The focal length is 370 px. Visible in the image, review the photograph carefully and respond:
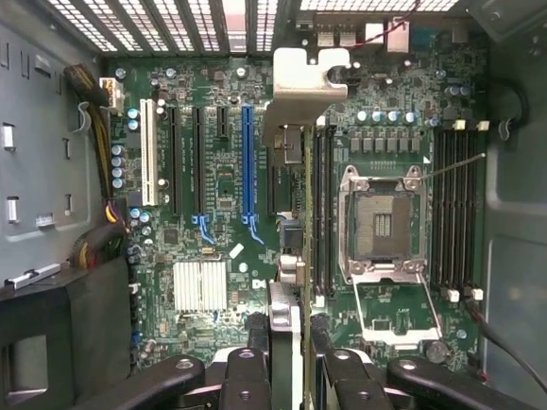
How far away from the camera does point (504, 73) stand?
12.06 inches

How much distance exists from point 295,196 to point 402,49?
0.142m

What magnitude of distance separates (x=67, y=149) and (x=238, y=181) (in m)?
0.131

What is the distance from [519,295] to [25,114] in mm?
364

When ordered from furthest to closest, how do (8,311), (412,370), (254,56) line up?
1. (254,56)
2. (8,311)
3. (412,370)

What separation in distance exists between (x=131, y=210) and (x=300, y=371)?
9.03 inches

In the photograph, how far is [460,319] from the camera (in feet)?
1.093

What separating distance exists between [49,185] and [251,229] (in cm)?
14.8

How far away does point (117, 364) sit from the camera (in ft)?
0.883

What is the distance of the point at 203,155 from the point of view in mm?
313

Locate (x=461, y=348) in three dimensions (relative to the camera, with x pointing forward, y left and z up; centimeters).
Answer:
(33.5, -17.0, -13.0)

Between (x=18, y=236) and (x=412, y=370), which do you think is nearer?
(x=412, y=370)

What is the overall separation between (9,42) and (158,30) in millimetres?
94

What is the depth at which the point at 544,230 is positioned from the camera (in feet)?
0.874

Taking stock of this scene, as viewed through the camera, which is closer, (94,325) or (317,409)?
(317,409)

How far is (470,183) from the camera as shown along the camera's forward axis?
0.323 meters

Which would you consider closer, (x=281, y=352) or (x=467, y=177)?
(x=281, y=352)

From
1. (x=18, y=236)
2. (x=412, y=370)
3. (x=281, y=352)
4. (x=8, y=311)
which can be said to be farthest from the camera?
(x=18, y=236)

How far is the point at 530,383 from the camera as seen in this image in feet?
0.900

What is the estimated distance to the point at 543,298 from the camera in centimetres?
26.6

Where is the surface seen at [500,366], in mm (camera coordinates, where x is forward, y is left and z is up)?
(310, -190, -135)

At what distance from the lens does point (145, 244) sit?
315 mm

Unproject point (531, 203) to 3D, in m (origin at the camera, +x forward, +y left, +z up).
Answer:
(0.281, -0.194, 0.001)
